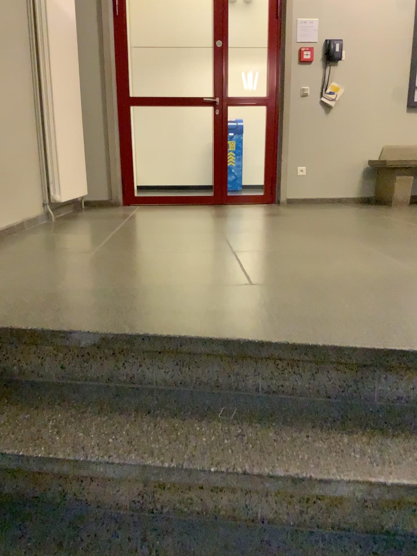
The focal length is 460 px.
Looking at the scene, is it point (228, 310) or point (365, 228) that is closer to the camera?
point (228, 310)

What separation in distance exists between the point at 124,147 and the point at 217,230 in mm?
2261

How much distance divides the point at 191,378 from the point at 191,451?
0.29 m

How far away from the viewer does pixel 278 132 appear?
4852 millimetres

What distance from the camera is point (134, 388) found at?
1310 mm

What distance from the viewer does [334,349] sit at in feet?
3.99

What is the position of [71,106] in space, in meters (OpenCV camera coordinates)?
(-1.23, -1.49, 4.18)

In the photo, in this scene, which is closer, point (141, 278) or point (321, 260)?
point (141, 278)

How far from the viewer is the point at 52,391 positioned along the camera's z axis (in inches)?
51.6

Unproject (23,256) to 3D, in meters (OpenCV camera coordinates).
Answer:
(-0.92, -0.08, 2.33)

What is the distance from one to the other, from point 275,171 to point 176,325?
3.87 m

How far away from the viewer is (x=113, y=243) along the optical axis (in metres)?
2.63

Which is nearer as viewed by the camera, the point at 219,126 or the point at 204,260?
the point at 204,260

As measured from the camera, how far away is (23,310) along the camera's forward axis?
146cm

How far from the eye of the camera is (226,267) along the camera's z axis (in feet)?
6.67

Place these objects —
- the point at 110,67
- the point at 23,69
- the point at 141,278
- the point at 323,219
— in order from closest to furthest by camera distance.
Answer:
1. the point at 141,278
2. the point at 23,69
3. the point at 323,219
4. the point at 110,67

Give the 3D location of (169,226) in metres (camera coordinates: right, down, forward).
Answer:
(-0.27, -0.33, 3.31)

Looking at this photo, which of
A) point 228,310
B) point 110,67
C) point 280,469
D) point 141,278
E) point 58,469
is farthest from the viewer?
point 110,67

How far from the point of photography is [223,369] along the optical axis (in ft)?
4.22

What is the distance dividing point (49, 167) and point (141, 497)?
3113mm

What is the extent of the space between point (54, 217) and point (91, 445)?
2965mm

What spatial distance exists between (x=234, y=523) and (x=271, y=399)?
0.33 meters

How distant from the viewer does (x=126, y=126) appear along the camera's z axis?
484cm
